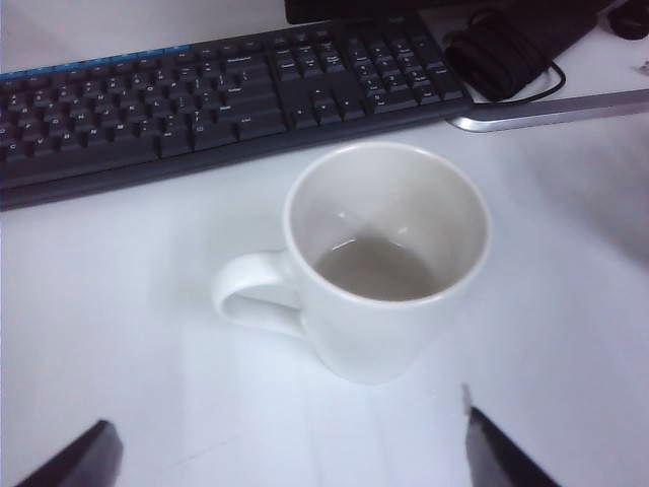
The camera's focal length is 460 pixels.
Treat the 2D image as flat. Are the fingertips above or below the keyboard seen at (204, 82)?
The fingertips appear below the keyboard seen at (204, 82) in the 2D image.

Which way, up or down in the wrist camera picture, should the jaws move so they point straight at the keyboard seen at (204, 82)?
In my own camera frame, to point at the keyboard seen at (204, 82) I have to go up.

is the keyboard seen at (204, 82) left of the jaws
Yes

